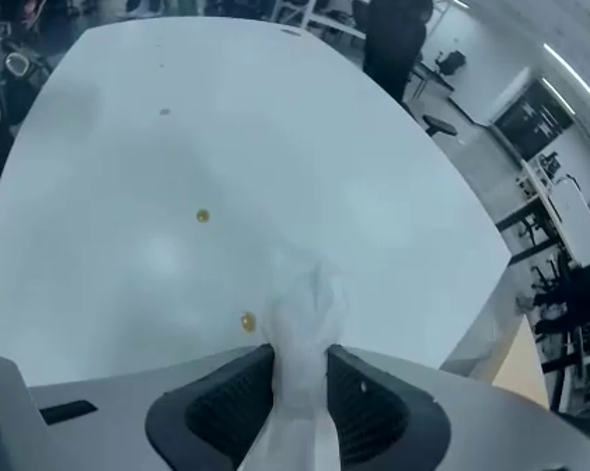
How far does the brown spots @ <248, 323> lie from the point of view of this shot? Reply in plain English. Answer: The depth is 4.7 inches.
